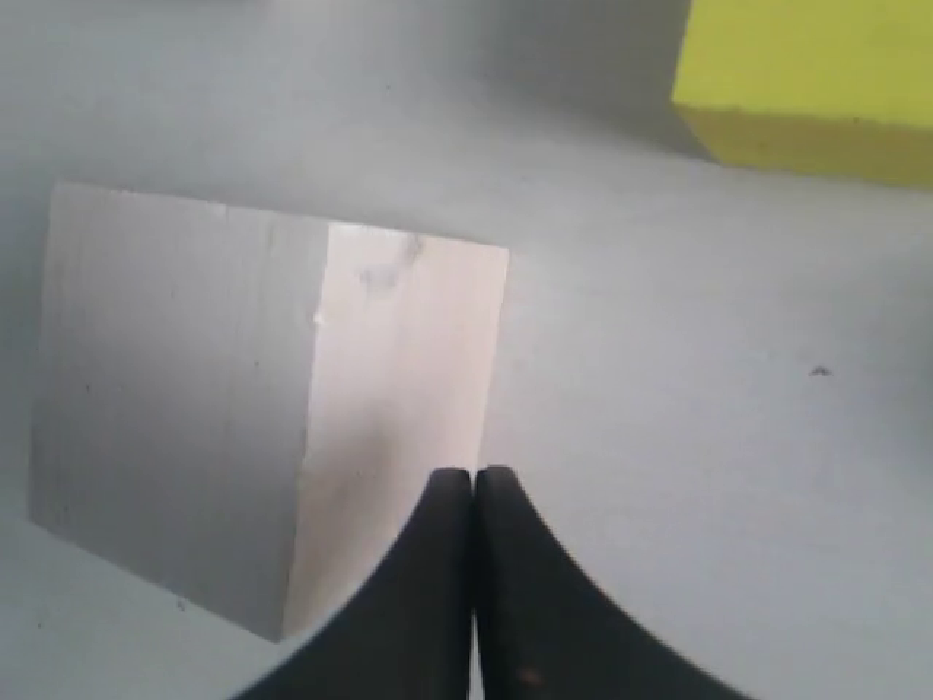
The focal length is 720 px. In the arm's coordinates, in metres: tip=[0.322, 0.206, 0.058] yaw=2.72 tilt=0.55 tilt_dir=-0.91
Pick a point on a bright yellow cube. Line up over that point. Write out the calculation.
Bright yellow cube: at (817, 88)
Going straight down, the gripper lands at: (597, 431)
Gap right in the picture ≈ 0.046 m
Gap up in the picture ≈ 0.071 m
Picture right, in the arm's axes = (cos(yaw), sin(yaw)) = (cos(2.72), sin(2.72)) = (-0.912, 0.409)
Picture up, in the arm's axes = (-sin(yaw), cos(yaw)) = (-0.409, -0.912)
Move = gap right × picture right + gap up × picture up = 0.046 × (-0.912, 0.409) + 0.071 × (-0.409, -0.912) = (-0.071, -0.046) m
Target = tip + move = (0.322, 0.206) + (-0.071, -0.046) = (0.251, 0.160) m
Distance to move = √((-0.071)² + (-0.046)²) = 0.085 m
Lined up to begin with (within 0.02 m)? 0.085 ≥ 0.02, so no
